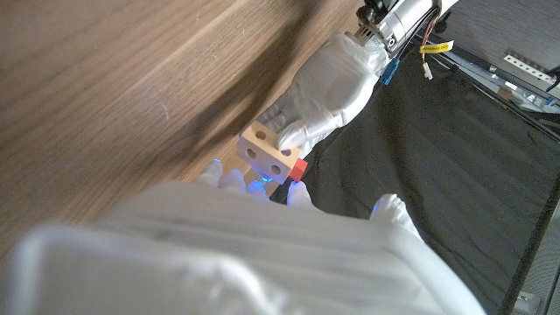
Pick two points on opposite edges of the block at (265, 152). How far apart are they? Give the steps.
Physical size ≈ 6.0 cm
Edge pixels: (240, 136), (291, 170)
Size in the image = √((291 - 240)² + (170 - 136)²) = 61 px
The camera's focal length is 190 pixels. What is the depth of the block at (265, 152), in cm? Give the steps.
Distance from the camera = focal length · physical size / size in the image = 190 · 6.0 / 61 = 18.7 cm
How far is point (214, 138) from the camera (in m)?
0.274
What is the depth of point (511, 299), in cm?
64.3
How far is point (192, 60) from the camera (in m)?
0.180
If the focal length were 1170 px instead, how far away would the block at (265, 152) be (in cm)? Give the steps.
Distance from the camera = focal length · physical size / size in the image = 1170 · 6.0 / 61 = 115.1 cm
